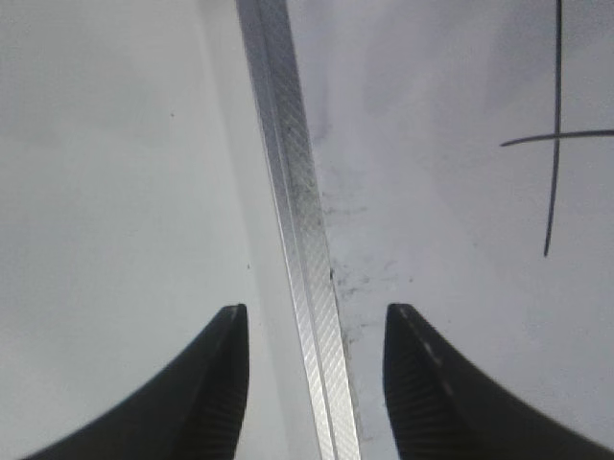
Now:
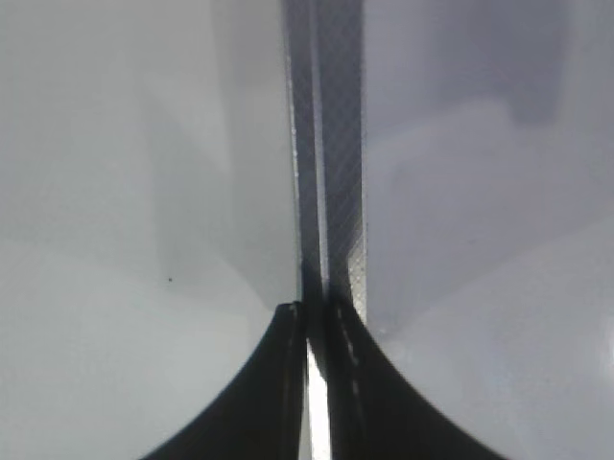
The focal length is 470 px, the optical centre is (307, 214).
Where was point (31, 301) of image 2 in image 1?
[85, 140]
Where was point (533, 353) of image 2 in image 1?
[445, 159]
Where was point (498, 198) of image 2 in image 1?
[398, 36]
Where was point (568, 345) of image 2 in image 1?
[470, 151]
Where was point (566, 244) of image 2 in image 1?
[454, 68]
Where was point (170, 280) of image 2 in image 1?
[176, 119]
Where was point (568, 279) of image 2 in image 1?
[460, 96]
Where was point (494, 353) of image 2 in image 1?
[415, 161]
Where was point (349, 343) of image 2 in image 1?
on the gripper
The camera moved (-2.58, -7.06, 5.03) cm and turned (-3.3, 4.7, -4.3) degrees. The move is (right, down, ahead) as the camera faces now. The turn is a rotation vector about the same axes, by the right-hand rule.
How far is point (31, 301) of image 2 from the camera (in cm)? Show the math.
Match in image 1: (85, 140)
Lens distortion: small
With the camera's turn undone = (85, 140) rotated by (3.3, -4.7, 4.3) degrees = (40, 89)
Parallax in y = 89 - 301 = -212 px
Pixels from centre = 89 - 214 = -125 px
Depth = (focal length * move down - pixels from centre * move ahead) / parallax = (470 * (-7.06) - (-125) * 5.03) / (-212) = (-3318.2 - (-628.75)) / (-212) = -2689.45 / (-212) = 12.7 cm
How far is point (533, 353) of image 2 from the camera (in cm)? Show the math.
Match in image 1: (445, 159)
Lens distortion: small
With the camera's turn undone = (445, 159) rotated by (3.3, -4.7, 4.3) degrees = (410, 142)
Parallax in y = 142 - 353 = -211 px
Pixels from centre = 142 - 214 = -72 px
Depth = (focal length * move down - pixels from centre * move ahead) / parallax = (470 * (-7.06) - (-72) * 5.03) / (-211) = (-3318.2 - (-362.16)) / (-211) = -2956.04 / (-211) = 14.0 cm
